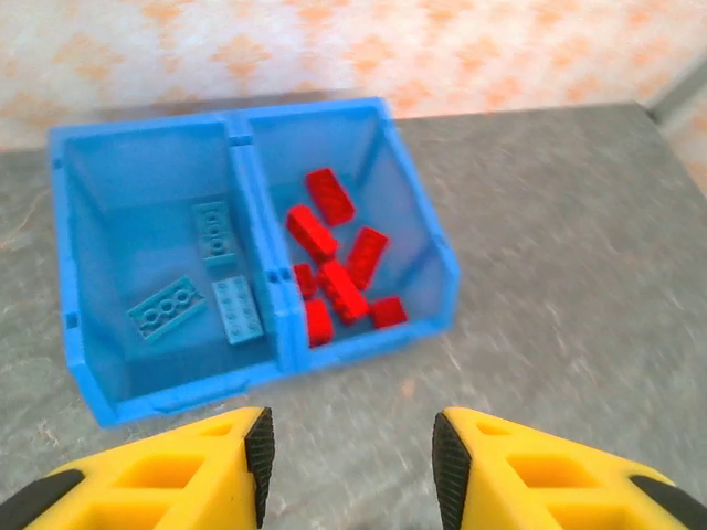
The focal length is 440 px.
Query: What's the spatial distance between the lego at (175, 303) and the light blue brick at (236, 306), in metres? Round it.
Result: 0.06 metres
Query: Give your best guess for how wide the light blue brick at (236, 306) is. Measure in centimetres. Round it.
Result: 3 centimetres
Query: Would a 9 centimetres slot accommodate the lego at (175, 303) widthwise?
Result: Yes
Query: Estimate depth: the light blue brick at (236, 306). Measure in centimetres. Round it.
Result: 41 centimetres
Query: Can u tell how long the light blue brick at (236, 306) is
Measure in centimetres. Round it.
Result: 7 centimetres
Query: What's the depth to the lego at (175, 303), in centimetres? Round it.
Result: 41 centimetres
